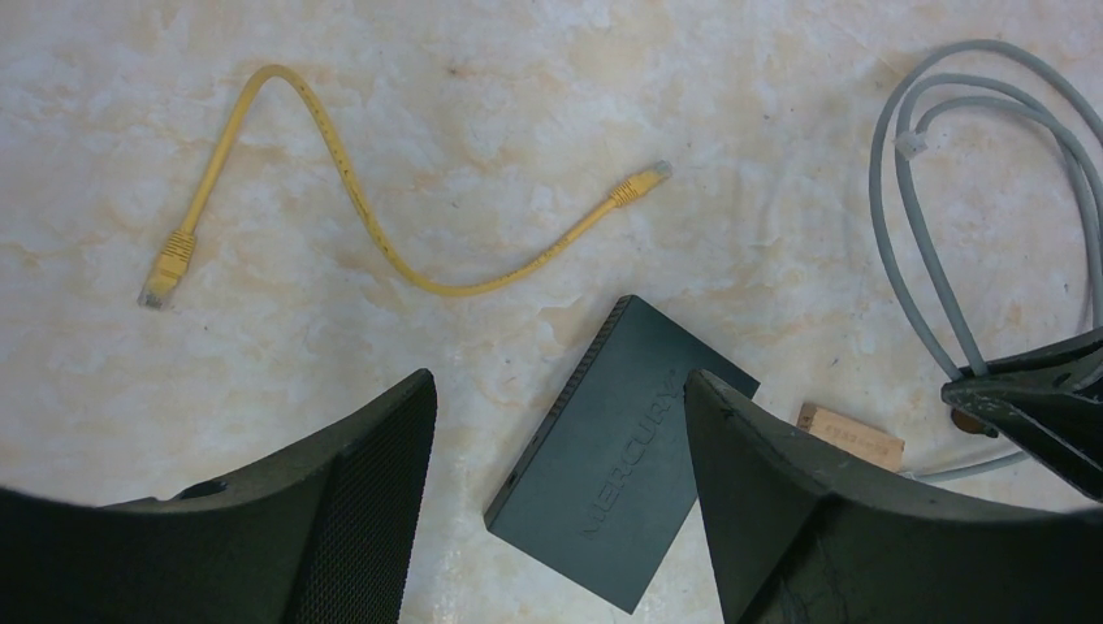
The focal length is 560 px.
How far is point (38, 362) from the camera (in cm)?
28.7
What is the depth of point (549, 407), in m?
0.345
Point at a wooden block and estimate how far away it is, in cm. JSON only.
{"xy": [852, 436], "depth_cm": 37.4}
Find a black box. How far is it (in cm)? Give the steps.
Location: (595, 497)
Endpoints: (555, 568), (693, 336)
Span in the image = √((693 - 555)² + (568 - 336)²) = 270 px
Physical span ≈ 15.7 cm
Depth = focal length · physical span / span in the image = 560 · 15.7 / 270 = 32.6 cm
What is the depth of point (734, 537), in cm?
10.8
